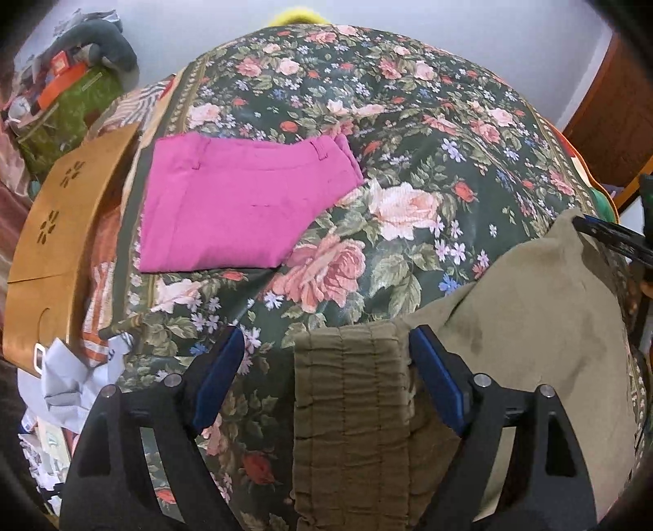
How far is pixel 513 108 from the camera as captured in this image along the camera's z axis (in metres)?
0.315

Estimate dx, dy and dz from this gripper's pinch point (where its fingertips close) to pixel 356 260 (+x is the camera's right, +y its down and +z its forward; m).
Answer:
(0.018, -0.037, 0.026)

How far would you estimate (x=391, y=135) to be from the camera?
0.772 ft

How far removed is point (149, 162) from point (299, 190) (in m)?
0.202

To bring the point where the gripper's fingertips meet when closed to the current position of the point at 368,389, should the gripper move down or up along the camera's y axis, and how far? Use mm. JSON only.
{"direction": "down", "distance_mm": 18}

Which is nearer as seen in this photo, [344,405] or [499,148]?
[344,405]

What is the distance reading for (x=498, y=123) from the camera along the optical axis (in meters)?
0.312

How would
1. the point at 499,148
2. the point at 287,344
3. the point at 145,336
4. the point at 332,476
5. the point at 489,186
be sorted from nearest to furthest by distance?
the point at 332,476 < the point at 287,344 < the point at 145,336 < the point at 489,186 < the point at 499,148

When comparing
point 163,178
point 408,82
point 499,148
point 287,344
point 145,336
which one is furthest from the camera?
point 408,82

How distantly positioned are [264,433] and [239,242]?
0.559ft

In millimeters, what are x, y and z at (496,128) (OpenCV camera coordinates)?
(288, -232, 310)

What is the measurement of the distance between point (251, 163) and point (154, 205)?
121 mm

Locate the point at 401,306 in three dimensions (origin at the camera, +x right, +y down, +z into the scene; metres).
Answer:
(0.045, 0.026, 0.147)

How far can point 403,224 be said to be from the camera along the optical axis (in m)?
0.165

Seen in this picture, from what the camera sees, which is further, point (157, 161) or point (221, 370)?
point (157, 161)

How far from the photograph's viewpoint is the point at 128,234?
20.6cm

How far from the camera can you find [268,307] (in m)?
0.153

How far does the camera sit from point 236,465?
0.100 m

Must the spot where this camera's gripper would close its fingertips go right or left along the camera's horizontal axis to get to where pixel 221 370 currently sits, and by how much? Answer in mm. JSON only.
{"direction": "left", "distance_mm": 40}

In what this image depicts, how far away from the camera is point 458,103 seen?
0.331 meters

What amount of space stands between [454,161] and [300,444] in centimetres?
23.0

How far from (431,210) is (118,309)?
11.28 inches

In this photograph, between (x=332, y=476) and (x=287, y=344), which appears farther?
(x=287, y=344)

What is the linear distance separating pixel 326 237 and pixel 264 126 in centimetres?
23.6

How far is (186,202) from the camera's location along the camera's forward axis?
22.3 cm

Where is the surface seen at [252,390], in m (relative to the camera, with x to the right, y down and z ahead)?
(-0.043, 0.072, 0.125)

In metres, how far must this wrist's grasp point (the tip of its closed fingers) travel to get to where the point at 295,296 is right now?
0.031
